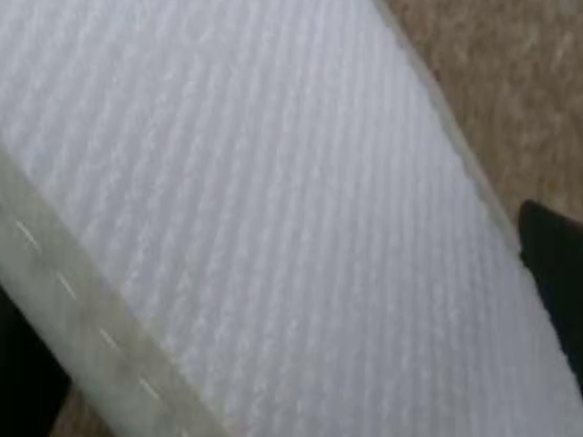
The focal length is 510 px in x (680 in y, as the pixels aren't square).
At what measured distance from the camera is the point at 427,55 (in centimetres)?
14.1

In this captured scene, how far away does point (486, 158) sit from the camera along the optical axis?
136 mm

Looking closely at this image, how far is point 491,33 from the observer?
0.144 metres

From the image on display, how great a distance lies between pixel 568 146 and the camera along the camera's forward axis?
139mm

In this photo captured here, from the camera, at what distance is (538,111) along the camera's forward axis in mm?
140

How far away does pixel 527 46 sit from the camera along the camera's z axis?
14.5 cm

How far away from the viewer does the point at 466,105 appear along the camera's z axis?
0.139 m

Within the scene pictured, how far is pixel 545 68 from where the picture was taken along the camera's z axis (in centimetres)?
14.4

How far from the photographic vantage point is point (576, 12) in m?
0.150
